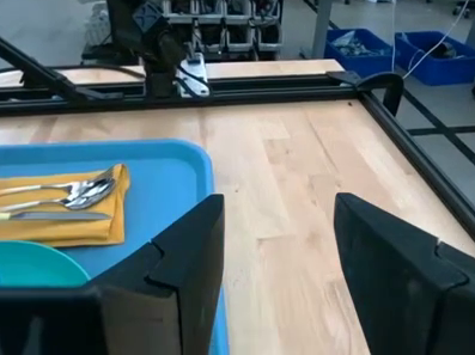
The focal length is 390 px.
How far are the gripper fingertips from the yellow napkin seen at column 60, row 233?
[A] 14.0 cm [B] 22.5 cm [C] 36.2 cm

C

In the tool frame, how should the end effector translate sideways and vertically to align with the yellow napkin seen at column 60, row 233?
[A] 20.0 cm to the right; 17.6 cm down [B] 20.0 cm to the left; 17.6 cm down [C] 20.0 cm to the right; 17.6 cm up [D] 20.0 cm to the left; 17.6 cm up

B

